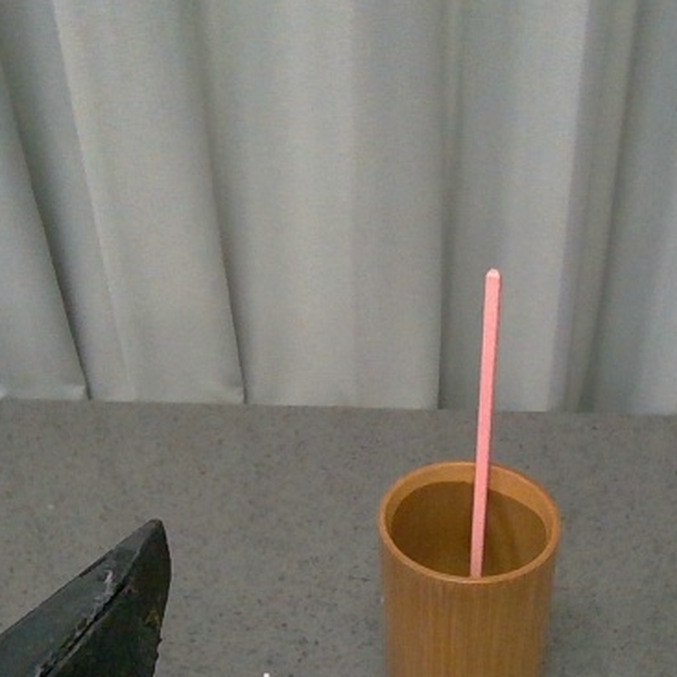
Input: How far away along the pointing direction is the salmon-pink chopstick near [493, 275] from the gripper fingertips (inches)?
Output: 10.1 in
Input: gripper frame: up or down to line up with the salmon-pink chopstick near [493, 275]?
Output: down
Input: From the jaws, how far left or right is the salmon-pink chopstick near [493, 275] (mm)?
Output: 37 mm right
